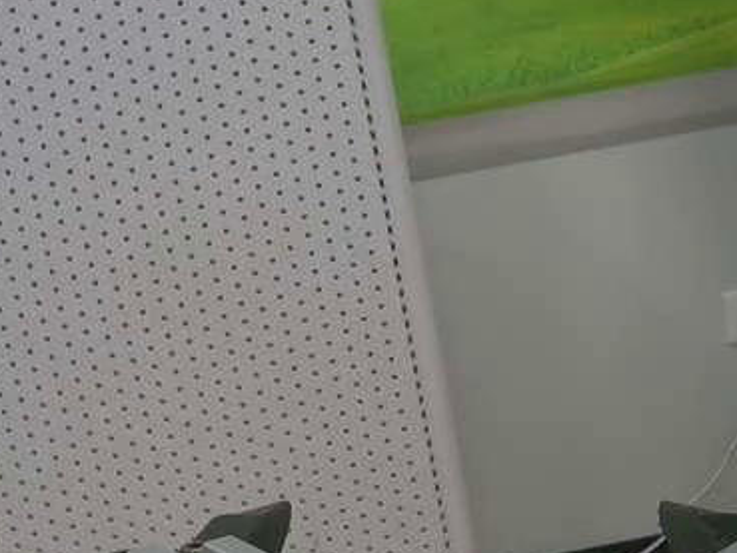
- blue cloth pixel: not in the image
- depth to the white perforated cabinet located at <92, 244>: 70.3 centimetres
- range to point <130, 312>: 70.5 centimetres
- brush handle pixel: no brush handle visible
